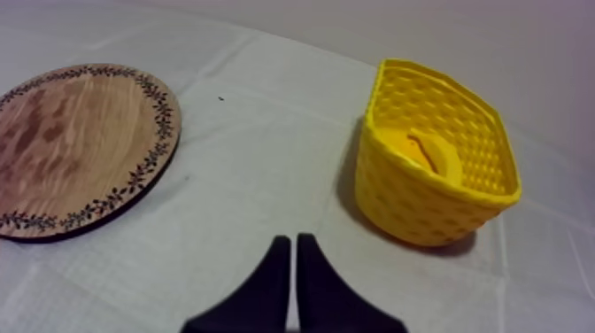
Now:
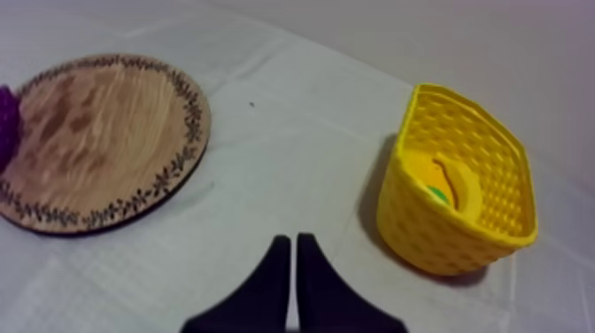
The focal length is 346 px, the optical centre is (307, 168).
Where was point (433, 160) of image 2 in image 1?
[408, 136]
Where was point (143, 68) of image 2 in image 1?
[111, 75]
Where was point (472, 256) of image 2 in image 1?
[457, 221]
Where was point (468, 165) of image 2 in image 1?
[444, 137]
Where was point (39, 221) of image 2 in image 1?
[17, 229]
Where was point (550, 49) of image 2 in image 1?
[514, 18]
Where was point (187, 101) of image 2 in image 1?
[156, 101]
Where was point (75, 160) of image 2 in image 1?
[50, 168]
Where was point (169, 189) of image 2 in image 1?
[144, 184]
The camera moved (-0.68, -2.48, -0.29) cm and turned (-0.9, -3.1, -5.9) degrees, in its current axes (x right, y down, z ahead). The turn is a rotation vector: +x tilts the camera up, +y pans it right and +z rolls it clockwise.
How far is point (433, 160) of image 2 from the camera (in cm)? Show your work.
Same point in image 1: (408, 136)
Lens distortion: too large to triangulate
Estimated depth ≈ 46.9 cm
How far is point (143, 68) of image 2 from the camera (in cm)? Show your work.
Same point in image 1: (111, 75)
Lens distortion: too large to triangulate
Estimated depth ≈ 43.5 cm
